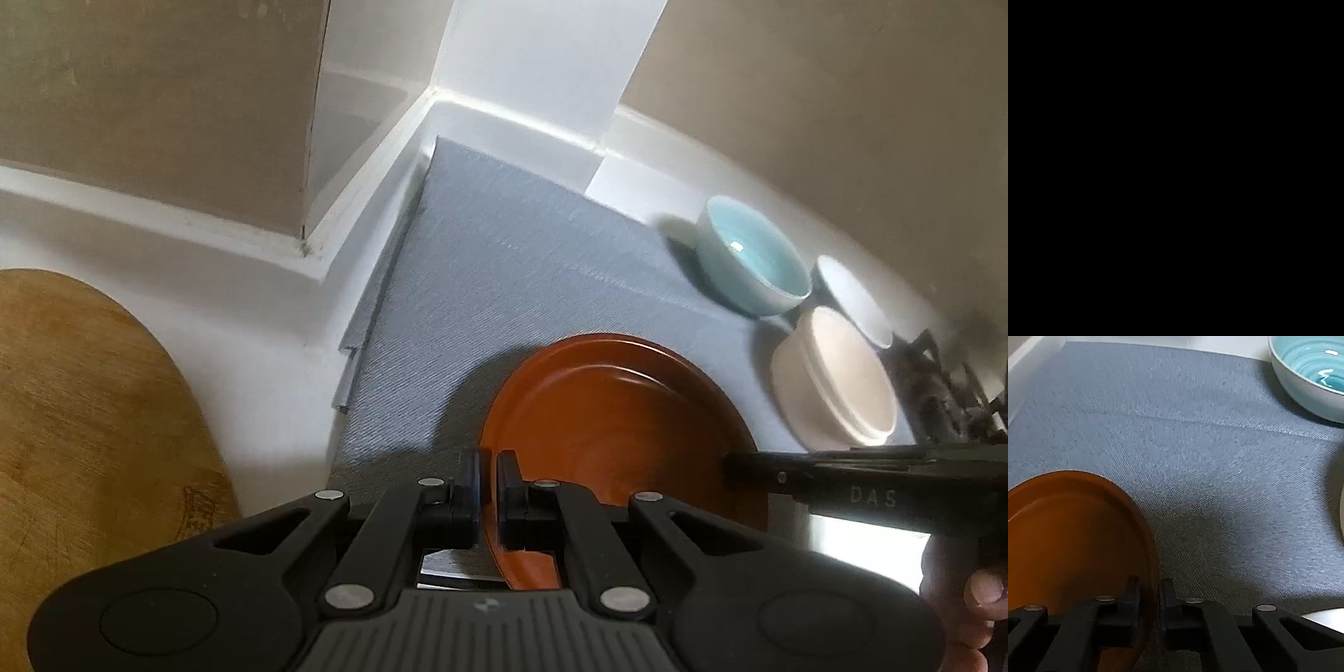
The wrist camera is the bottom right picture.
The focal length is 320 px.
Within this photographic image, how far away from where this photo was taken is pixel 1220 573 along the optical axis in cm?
18.9

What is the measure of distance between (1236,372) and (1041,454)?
7.30 inches

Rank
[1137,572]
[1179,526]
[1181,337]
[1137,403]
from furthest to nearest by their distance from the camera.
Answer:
[1181,337]
[1137,403]
[1179,526]
[1137,572]

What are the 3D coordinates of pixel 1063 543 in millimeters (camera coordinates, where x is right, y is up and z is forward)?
(-62, -22, 175)

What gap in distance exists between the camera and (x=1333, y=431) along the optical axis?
0.231 metres

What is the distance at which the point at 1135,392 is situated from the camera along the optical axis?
27.9 centimetres

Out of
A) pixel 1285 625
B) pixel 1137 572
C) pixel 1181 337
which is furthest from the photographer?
pixel 1181 337

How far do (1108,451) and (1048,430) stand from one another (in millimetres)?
66

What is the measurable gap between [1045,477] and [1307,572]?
0.543 feet

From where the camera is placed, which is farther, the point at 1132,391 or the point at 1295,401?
the point at 1132,391

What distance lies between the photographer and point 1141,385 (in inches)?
11.13

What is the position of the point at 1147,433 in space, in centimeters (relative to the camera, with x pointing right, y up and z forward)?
(-2.2, 5.5, 25.4)

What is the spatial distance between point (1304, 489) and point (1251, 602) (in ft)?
0.278

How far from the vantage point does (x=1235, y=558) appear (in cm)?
19.3

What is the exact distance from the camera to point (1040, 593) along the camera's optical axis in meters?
0.166

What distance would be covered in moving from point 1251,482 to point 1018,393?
9.62 inches

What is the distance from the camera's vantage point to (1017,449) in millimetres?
264

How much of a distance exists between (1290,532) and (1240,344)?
222 mm

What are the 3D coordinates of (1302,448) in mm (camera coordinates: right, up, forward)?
(93, 41, 228)

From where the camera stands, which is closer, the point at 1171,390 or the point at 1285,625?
the point at 1285,625

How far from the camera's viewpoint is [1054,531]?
0.588ft

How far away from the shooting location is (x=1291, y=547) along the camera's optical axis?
191mm

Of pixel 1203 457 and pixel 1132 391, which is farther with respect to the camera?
pixel 1132 391
